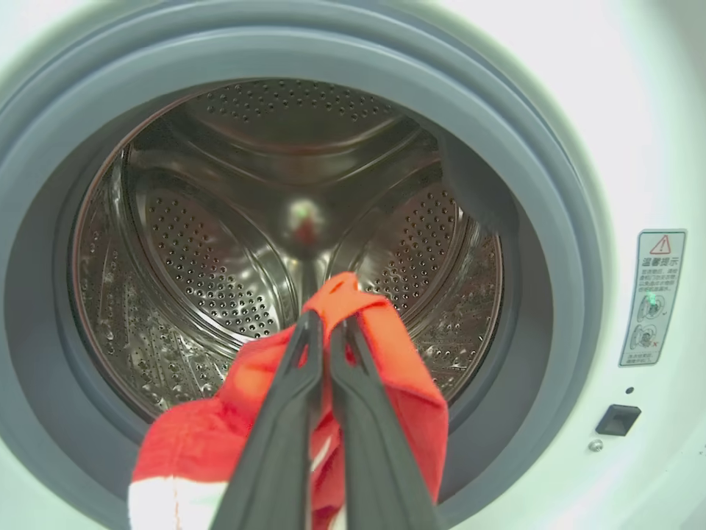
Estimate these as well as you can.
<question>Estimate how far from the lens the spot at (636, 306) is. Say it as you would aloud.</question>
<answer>Twenty centimetres</answer>
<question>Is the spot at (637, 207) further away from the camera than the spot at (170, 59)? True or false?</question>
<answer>True</answer>
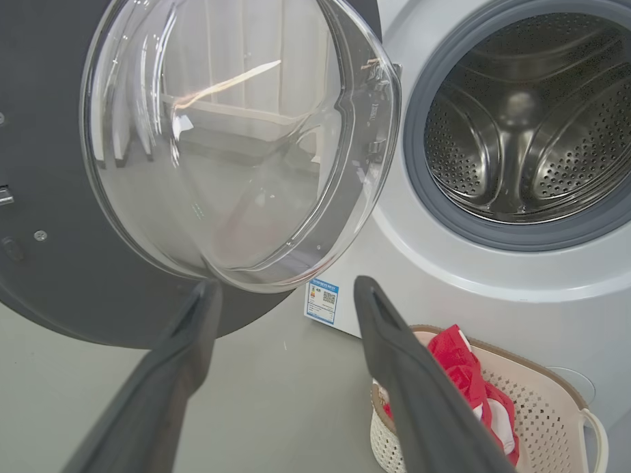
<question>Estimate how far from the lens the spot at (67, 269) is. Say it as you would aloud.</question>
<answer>Twenty-four centimetres</answer>
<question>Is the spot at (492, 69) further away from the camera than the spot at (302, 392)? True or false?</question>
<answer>True</answer>
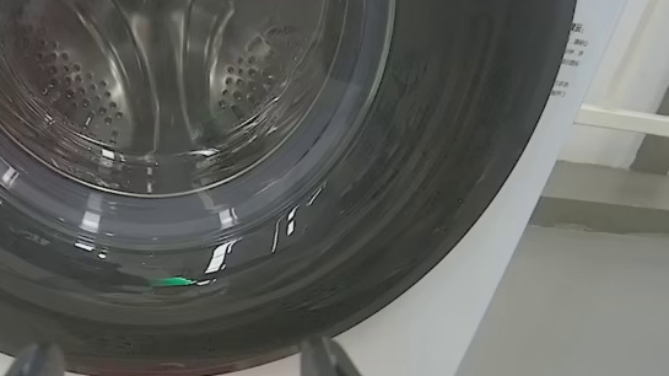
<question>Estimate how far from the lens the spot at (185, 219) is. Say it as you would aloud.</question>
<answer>Forty-six centimetres</answer>
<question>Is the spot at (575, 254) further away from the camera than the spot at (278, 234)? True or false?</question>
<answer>True</answer>
